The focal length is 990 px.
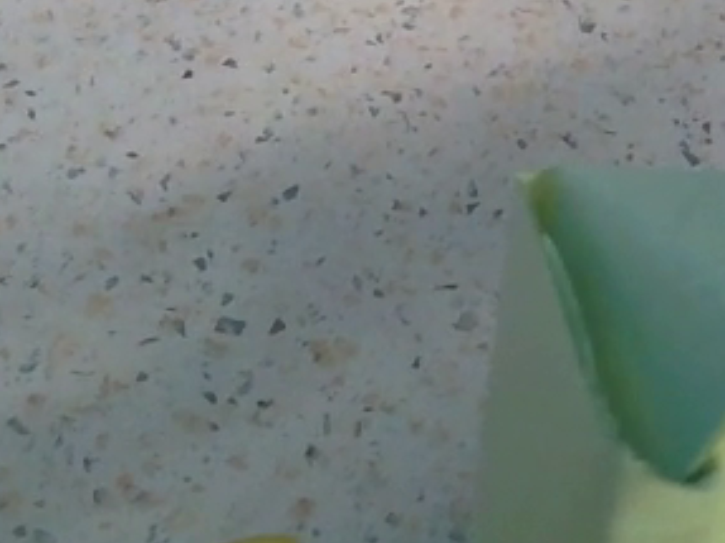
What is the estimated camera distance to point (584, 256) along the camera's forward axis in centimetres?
6.3

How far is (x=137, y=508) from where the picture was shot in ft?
0.490

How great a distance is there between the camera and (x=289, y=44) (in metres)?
0.195

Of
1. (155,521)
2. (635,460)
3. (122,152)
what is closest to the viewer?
(635,460)

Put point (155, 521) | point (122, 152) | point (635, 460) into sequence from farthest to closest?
1. point (122, 152)
2. point (155, 521)
3. point (635, 460)

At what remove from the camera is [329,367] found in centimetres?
16.4

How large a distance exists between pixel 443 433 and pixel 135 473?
4.8 cm

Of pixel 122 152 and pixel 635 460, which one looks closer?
pixel 635 460

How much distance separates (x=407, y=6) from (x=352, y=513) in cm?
10.6

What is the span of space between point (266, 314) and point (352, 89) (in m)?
0.051

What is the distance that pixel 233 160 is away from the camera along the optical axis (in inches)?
7.10

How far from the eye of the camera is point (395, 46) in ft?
0.650

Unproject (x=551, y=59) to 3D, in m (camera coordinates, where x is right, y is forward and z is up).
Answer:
(0.040, 0.202, 0.044)

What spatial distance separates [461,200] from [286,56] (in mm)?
45

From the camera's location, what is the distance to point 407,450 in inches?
6.24

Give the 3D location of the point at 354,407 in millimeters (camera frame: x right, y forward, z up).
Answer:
(-1, 161, -22)

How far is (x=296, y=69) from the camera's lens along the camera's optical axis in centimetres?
19.2

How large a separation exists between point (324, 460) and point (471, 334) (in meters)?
0.034

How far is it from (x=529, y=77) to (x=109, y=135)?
8.3 cm

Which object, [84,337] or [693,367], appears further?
[84,337]

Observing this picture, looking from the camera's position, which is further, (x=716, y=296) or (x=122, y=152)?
(x=122, y=152)

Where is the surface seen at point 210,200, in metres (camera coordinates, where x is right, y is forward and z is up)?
(-0.027, 0.176, 0.013)

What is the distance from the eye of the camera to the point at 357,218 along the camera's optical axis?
0.583 feet
